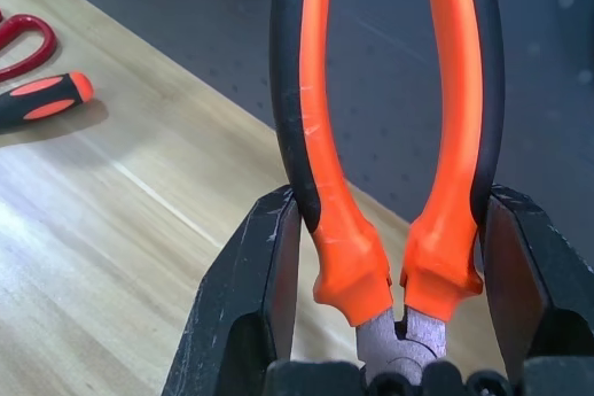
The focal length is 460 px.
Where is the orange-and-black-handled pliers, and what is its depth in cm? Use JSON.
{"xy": [439, 273], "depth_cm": 10.8}
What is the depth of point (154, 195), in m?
0.294
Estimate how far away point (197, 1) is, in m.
0.312
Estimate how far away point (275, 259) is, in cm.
9.2
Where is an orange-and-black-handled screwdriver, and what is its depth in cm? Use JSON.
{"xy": [39, 99], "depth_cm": 29.8}
